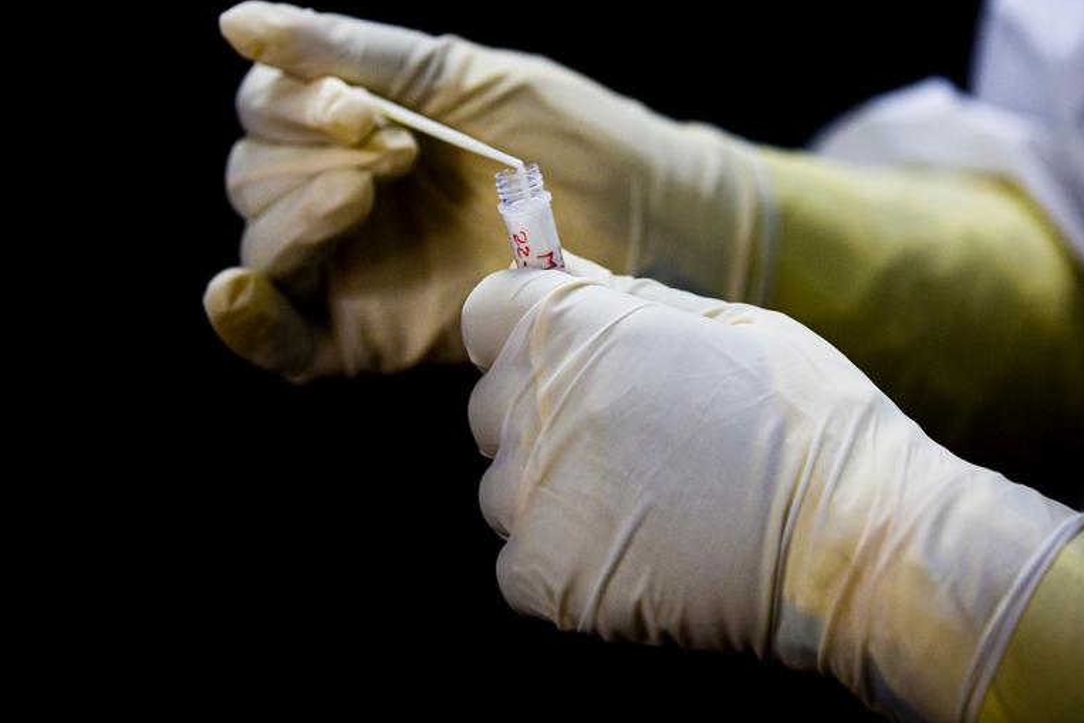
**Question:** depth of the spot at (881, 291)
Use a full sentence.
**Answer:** Relative to the camera, the spot at (881, 291) sits at a depth of 56.0 cm.

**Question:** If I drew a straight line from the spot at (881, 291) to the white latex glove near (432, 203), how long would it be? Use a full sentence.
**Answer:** Measured in 3D, the distance from the spot at (881, 291) to the white latex glove near (432, 203) is 17.3 cm.

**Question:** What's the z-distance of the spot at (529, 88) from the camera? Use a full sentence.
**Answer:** The camera depth at the spot at (529, 88) is 50.3 cm.

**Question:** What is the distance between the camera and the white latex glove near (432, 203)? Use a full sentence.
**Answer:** From the lens, the white latex glove near (432, 203) is about 51.4 cm away.

